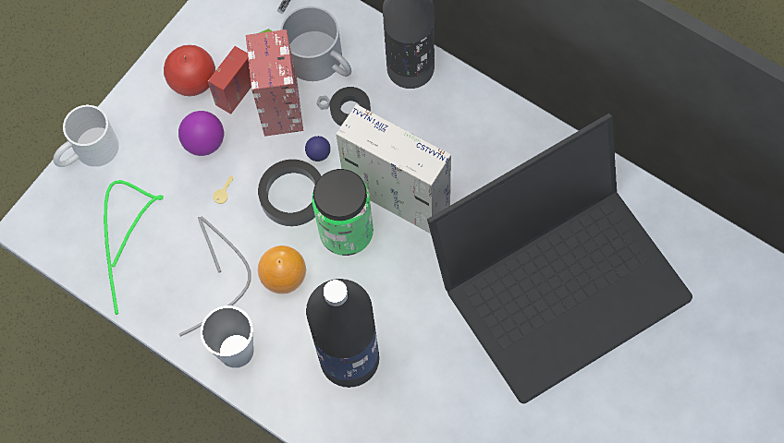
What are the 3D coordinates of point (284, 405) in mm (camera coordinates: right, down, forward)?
(-157, 269, 2060)

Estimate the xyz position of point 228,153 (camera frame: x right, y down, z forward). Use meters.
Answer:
(-0.255, -0.106, 2.210)

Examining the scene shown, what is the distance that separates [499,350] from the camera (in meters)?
2.07

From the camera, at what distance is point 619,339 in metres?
2.07

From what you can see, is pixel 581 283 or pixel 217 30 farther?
pixel 217 30

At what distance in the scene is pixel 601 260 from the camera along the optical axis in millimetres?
2113

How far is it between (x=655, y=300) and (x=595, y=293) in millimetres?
87

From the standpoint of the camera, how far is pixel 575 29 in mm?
2161

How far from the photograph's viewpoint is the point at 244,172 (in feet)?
7.21

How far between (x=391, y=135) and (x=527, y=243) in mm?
284

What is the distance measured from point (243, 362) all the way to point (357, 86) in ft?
1.60

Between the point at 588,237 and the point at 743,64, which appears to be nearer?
the point at 743,64

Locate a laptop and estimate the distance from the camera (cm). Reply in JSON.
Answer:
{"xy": [554, 264], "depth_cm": 211.3}

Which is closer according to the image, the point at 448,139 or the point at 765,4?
the point at 448,139

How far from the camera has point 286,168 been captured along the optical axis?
7.135ft

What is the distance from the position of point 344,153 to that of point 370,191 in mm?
103

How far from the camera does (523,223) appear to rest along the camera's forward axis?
2.08 meters

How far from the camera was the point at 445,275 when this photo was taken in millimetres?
2067
